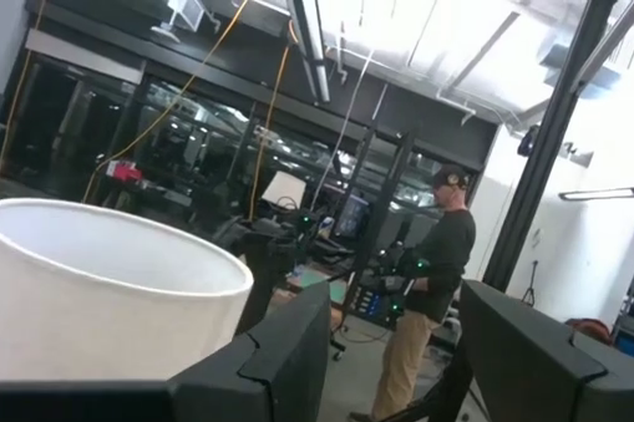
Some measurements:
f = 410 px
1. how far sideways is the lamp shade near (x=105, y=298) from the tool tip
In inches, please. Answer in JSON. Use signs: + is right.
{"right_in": -5.3}
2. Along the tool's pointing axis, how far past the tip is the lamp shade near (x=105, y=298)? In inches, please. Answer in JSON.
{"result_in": 2.9}
